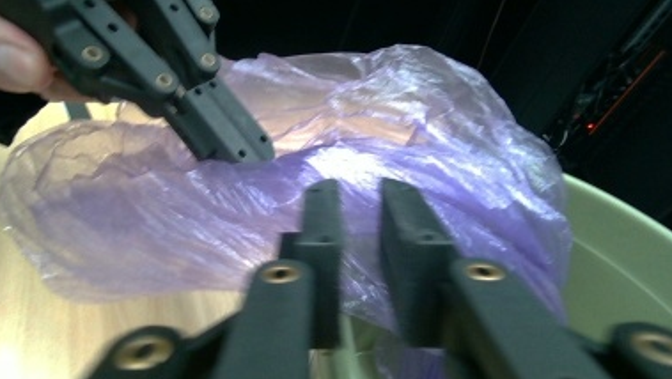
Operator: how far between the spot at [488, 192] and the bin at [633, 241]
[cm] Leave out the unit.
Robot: 14.1
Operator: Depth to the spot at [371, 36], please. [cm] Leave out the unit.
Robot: 150.1
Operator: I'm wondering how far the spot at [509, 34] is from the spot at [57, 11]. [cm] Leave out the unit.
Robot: 157.2
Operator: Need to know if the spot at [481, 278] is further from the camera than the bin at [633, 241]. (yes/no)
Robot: no
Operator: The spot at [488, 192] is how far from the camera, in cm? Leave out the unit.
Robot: 13.0
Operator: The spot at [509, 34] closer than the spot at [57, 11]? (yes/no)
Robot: no
